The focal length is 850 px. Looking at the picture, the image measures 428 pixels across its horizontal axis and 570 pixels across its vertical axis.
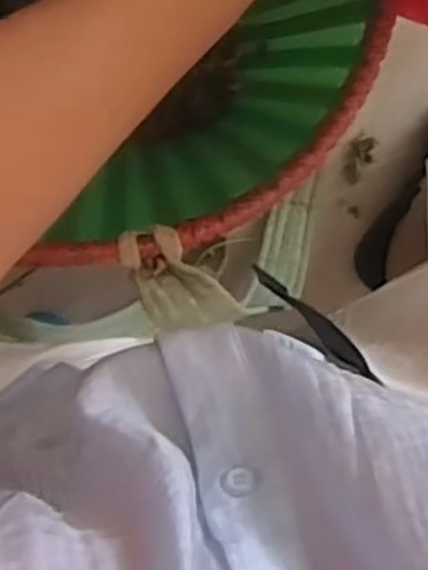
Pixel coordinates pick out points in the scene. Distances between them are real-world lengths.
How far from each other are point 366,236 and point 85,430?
1.722 ft

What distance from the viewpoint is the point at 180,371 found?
0.33m

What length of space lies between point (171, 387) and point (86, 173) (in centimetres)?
8.6

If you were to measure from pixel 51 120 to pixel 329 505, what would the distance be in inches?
5.87

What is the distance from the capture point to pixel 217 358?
1.062ft

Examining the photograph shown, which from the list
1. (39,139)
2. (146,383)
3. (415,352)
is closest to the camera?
(39,139)

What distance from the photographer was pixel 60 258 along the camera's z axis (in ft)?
1.45

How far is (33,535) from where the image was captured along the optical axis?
24.9 centimetres

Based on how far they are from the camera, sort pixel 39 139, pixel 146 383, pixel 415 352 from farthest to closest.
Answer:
pixel 415 352 > pixel 146 383 > pixel 39 139

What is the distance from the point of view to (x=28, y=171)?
271 millimetres

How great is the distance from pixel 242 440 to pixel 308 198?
48.4cm

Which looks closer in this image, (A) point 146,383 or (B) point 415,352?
(A) point 146,383

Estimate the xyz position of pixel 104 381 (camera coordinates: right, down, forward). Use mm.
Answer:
(-41, 35, 328)

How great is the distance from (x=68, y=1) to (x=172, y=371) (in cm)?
14.0

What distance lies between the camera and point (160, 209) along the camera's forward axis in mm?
525

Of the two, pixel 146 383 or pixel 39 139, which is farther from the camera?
pixel 146 383

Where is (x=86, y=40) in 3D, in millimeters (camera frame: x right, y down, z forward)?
(-42, -80, 270)

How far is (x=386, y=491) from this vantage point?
26.1 centimetres

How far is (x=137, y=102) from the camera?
0.30m

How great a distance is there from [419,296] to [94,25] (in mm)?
287

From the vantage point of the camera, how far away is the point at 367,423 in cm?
28.2

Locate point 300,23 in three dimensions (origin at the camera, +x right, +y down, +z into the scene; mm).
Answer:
(67, -204, 645)
